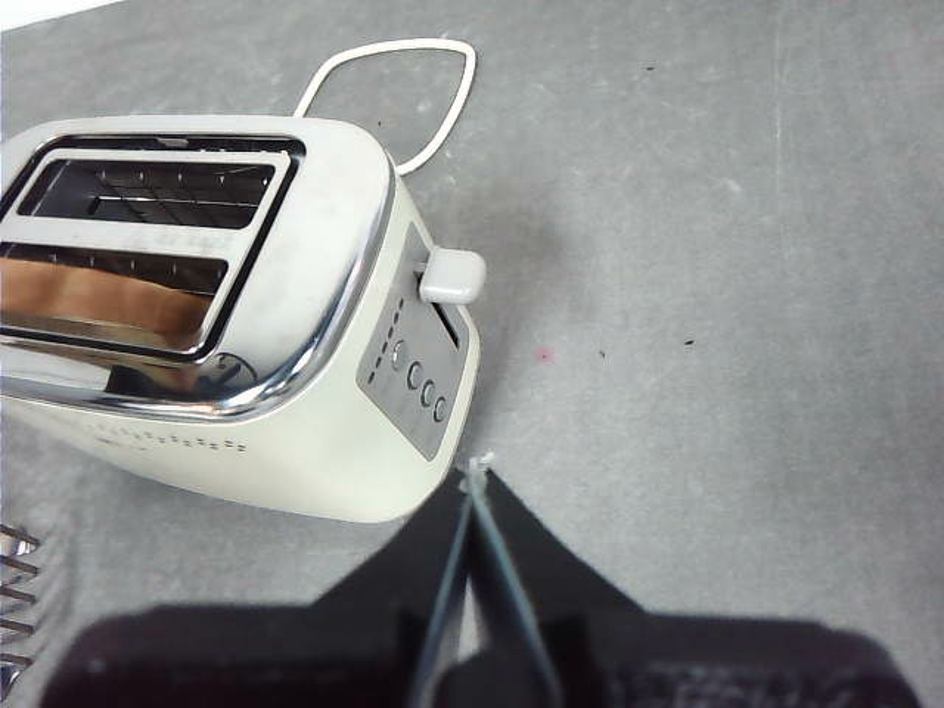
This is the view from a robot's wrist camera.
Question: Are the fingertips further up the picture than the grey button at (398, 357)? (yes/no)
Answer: no

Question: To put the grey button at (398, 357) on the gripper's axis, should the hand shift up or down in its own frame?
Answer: down

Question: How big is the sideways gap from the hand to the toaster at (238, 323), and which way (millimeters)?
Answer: 95 millimeters to the left

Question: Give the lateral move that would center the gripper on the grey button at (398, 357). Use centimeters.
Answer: 4 centimeters to the left

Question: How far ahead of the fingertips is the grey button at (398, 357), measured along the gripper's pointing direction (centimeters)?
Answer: 16 centimeters

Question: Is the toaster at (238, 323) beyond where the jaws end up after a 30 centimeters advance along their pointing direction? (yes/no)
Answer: no

